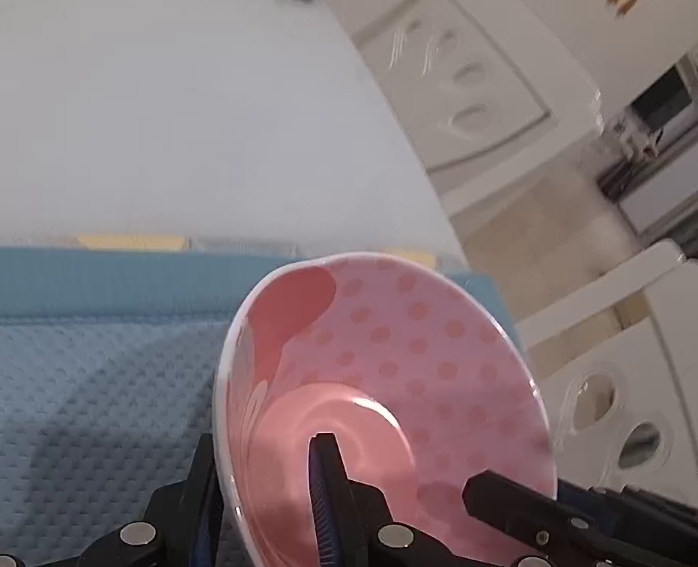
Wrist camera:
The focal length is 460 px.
<question>Report the depth value at the pink polka-dot bowl @ (419, 368). In centimeters, please. No need to be exact.</question>
<answer>I'd estimate 19 centimeters.</answer>
<question>What's the z-distance of the white table @ (44, 93) from the camera? In centimeters, please. No need to be exact.</question>
<answer>It's roughly 22 centimeters from the lens.</answer>
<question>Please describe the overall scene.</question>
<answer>A black gripper is positioned at a pink polka-dot container with a white rim, above a blue textured mat. The mat lies on a white surface, and white chairs with oval cut-outs stand beside it on a beige floor.</answer>
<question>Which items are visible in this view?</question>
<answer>The view shows a pink polka-dot container, a blue textured mat, a white table, white chairs and black gripper fingers.</answer>
<question>Tell me the distance from the viewpoint to the point at (79, 160). In centimeters, please. No need to be exact.</question>
<answer>That's 21 centimeters.</answer>
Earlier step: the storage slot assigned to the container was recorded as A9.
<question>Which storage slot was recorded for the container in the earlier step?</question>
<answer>The recorded storage slot was A9.</answer>
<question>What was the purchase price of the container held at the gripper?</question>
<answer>The photo cannot tell.</answer>
